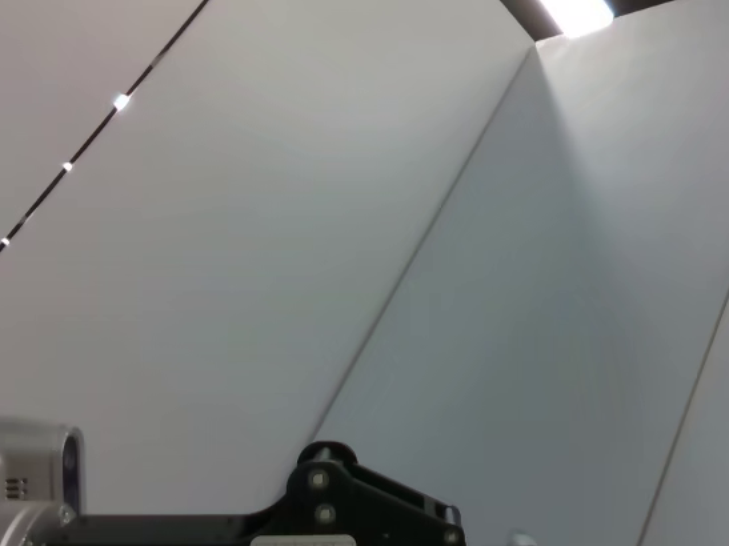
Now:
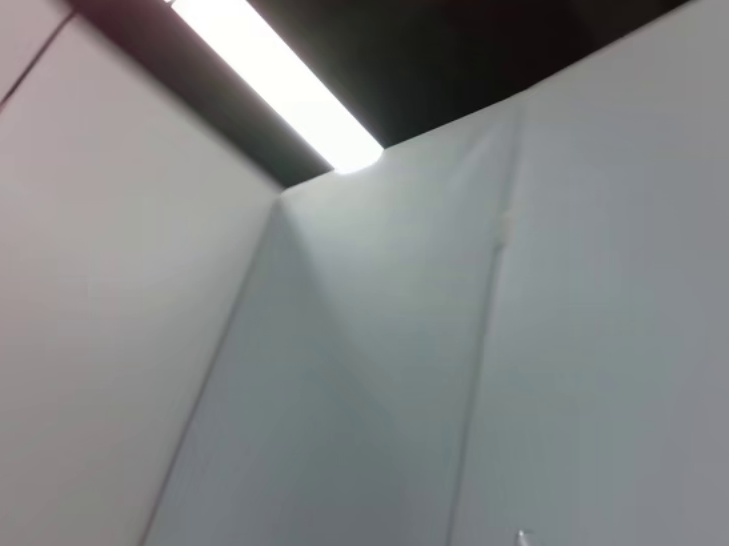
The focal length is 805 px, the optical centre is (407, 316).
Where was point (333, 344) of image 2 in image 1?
[571, 206]
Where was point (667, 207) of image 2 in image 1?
out of view
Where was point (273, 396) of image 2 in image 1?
[497, 250]
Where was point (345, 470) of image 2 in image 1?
[567, 334]
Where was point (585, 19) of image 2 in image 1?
out of view
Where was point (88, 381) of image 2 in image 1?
[323, 204]
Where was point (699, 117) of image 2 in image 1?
out of view
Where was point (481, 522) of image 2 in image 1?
[719, 410]
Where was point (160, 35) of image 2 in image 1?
out of view
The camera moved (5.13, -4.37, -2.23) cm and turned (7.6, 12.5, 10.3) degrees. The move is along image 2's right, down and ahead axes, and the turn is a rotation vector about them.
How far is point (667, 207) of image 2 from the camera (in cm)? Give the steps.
Match in image 1: out of view, so can't triangulate
Depth ≈ 66.5 cm
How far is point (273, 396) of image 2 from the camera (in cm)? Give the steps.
Match in image 1: (497, 250)
Lens distortion: small
Corrected for the turn = (497, 250) rotated by (-7.6, -12.5, -10.3) degrees = (318, 358)
Shift in x = 318 - 273 = 45 px
Pixels from centre = 318 - 407 = -89 px
Depth = (focal length · move right - pixels from centre · move ahead) / shift = (805 · 5.13 - (-89) · (-2.23)) / 45 = (4129.65 - 198.47) / 45 = 3931.18 / 45 = 87.4 cm
